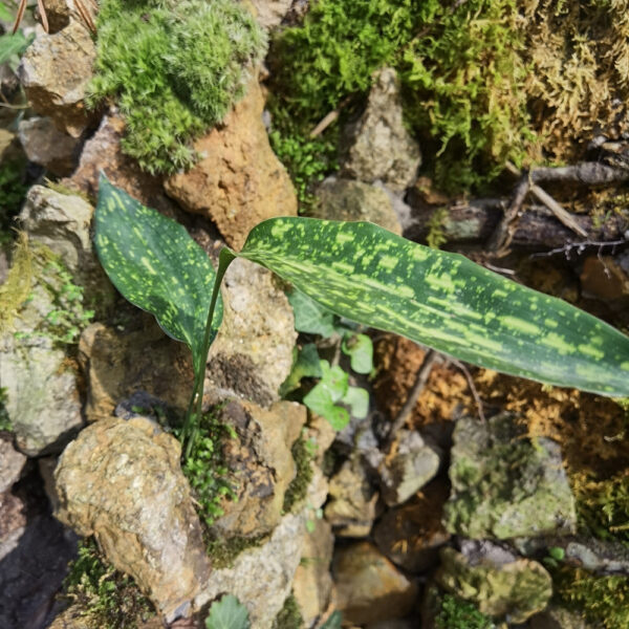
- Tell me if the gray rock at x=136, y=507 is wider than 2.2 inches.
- Yes.
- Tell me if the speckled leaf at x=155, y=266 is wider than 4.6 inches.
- No.
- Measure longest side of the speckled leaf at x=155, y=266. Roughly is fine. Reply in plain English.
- Roughly 5 inches.
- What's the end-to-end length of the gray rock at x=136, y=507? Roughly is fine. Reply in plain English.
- Around 5 inches, longest side.
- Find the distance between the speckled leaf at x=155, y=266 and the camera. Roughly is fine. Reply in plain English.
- Depth: 15 inches.
